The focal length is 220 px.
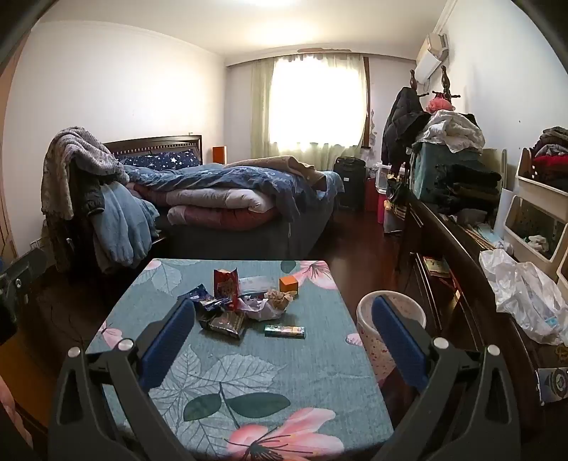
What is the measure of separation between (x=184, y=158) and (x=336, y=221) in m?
1.996

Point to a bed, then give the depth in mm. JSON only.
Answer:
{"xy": [247, 209], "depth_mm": 825}

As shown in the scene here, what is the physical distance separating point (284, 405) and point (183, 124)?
3.252 meters

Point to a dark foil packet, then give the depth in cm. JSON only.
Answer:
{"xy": [227, 323], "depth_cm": 38.4}

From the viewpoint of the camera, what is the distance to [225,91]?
3.127 metres

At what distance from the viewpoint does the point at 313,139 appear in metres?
3.035

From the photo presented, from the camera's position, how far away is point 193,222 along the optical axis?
92.4cm

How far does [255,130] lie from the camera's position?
3.244 m

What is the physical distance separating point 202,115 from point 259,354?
346.1 centimetres

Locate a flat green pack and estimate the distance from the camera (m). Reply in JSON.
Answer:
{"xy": [285, 332], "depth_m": 0.387}

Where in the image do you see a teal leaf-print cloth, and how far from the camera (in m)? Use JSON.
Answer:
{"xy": [284, 361], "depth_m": 0.331}

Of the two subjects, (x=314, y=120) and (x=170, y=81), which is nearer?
(x=170, y=81)

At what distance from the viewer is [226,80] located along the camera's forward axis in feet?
10.074

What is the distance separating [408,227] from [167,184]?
4.833ft

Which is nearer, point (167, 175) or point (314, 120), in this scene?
point (167, 175)

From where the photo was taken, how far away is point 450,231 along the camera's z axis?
1.996 feet

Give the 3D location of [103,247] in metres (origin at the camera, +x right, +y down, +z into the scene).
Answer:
(-0.705, 0.046, 0.626)

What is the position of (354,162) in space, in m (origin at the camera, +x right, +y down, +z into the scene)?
(0.936, -0.981, 2.720)

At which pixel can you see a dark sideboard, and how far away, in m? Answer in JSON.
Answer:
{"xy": [462, 269], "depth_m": 0.466}

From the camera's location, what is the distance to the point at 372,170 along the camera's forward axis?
277.0cm

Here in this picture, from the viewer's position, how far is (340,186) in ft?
7.392

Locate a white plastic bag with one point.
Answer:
(524, 294)

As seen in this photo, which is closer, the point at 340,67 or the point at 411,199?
the point at 411,199
